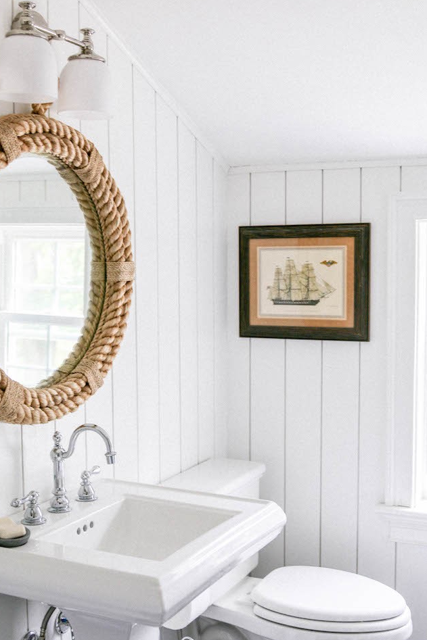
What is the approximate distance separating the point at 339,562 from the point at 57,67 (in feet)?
6.26

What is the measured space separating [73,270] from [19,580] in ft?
2.50

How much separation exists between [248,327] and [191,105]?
835mm

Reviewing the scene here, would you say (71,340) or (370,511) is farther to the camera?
(370,511)

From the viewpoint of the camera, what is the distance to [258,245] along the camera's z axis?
272 cm

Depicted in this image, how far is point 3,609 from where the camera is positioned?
1.67 metres

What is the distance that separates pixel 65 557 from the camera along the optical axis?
4.67 feet

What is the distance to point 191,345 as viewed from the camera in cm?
252

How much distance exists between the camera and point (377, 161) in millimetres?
2552

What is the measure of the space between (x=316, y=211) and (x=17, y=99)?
4.39 ft

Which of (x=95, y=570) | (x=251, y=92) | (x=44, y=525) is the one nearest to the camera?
(x=95, y=570)

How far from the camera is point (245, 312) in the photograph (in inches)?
108

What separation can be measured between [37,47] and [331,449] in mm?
1725

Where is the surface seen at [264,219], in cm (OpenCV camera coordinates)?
(19, -37, 273)

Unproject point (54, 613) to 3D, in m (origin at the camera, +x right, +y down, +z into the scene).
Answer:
(-0.38, 0.70, 1.80)

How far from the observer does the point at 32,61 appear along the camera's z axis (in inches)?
59.7

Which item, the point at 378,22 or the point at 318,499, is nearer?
the point at 378,22

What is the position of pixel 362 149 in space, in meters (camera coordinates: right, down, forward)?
(0.49, -0.57, 2.50)

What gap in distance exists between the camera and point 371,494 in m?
2.63

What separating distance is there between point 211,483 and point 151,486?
0.48m

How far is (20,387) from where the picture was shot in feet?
5.44

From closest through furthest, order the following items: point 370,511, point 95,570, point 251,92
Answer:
point 95,570, point 251,92, point 370,511

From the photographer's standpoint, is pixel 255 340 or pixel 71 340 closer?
pixel 71 340
